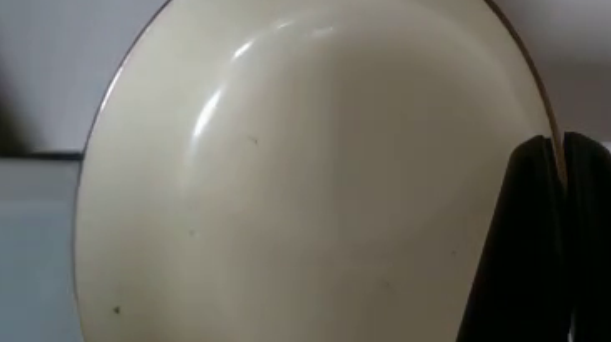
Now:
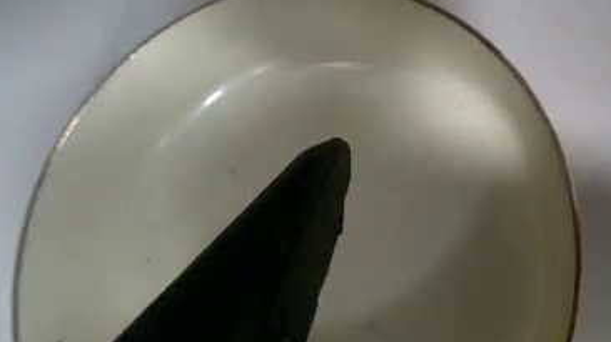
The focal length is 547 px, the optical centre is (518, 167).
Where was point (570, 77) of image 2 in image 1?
out of view
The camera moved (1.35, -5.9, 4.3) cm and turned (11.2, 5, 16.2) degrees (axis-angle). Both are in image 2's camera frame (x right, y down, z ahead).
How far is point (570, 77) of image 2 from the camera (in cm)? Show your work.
In image 1: out of view, so can't triangulate
Estimated depth ≈ 17.8 cm
